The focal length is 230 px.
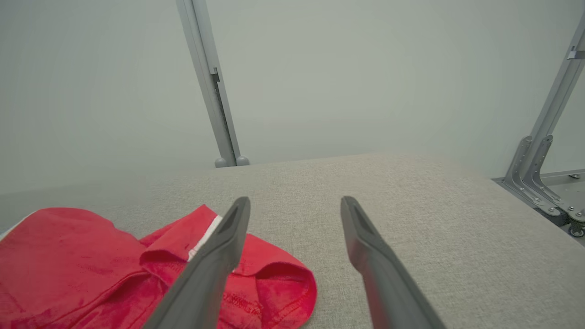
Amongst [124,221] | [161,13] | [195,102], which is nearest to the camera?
[124,221]

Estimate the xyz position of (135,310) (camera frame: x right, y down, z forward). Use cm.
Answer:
(-11.7, 9.6, 16.6)

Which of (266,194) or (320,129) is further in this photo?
(320,129)

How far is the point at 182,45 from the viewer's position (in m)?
0.57

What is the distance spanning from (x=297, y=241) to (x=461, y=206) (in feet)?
0.66

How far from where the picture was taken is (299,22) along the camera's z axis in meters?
0.55

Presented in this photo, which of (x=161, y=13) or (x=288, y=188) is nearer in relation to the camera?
(x=288, y=188)

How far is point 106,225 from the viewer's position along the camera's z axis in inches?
9.15

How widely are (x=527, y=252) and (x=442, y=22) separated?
60.4 cm

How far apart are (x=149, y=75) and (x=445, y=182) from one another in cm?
72.7

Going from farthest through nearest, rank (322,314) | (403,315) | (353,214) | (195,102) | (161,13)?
(195,102) > (161,13) > (322,314) > (353,214) > (403,315)

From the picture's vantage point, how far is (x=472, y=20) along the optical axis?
0.54 m

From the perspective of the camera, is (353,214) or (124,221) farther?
(124,221)

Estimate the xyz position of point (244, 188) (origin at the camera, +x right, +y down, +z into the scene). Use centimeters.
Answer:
(-7.0, 0.7, 33.5)

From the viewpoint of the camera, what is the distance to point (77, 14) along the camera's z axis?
51.7 cm

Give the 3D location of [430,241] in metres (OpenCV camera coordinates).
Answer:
(0.138, 0.058, 0.222)

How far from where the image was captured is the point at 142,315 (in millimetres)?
165

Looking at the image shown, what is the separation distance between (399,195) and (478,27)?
1.953 feet

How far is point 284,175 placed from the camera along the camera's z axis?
1.202ft

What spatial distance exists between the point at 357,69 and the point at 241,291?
0.62 metres

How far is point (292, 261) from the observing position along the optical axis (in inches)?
7.03

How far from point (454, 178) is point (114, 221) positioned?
467 mm

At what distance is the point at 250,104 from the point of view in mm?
652
